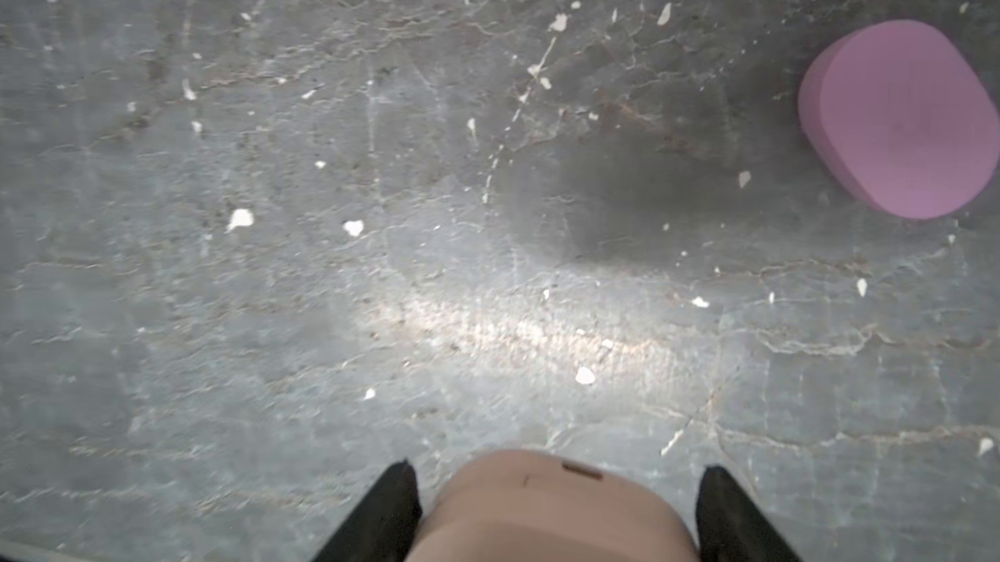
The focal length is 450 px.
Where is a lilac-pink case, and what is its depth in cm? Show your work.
Position in the image: (901, 117)
Edge pixels: (839, 39), (965, 204)
Apparent size = sqrt((965 - 839)^2 + (204 - 39)^2) = 208 px
Real size: about 6.1 cm
Distance from the camera = focal length * real size / apparent size = 450 * 6.1 / 208 = 13.2 cm
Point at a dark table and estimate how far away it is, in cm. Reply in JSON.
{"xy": [218, 243], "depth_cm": 19.9}
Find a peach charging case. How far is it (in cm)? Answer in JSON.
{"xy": [554, 545], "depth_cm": 7.3}
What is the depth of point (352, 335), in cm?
20.0
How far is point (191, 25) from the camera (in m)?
0.181
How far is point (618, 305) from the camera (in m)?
0.183
